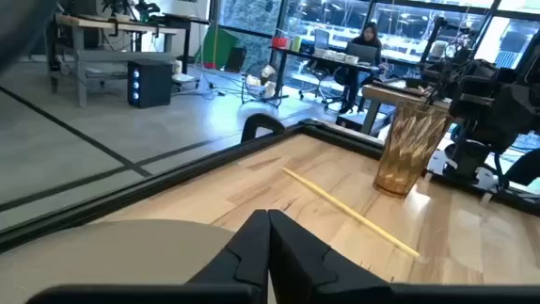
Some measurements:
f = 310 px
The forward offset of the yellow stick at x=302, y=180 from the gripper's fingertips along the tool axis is 40.7 centimeters.
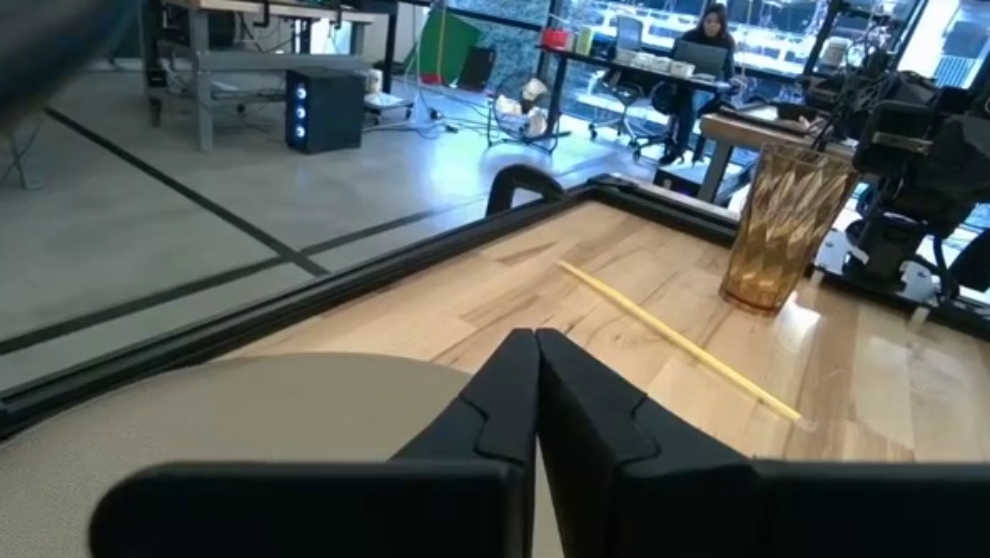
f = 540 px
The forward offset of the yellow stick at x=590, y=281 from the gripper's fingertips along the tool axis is 40.9 centimeters.
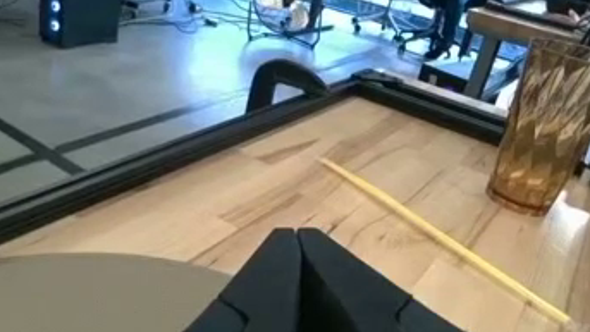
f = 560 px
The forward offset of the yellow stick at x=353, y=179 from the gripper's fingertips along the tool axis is 41.0 centimeters.
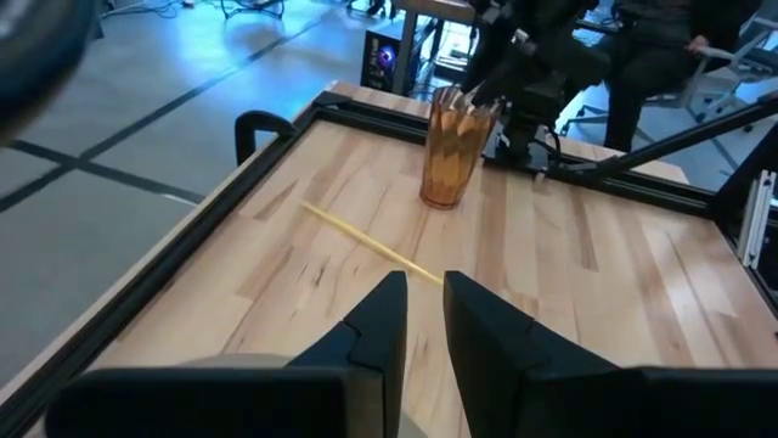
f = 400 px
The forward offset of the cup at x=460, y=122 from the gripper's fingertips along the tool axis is 39.7 centimeters.
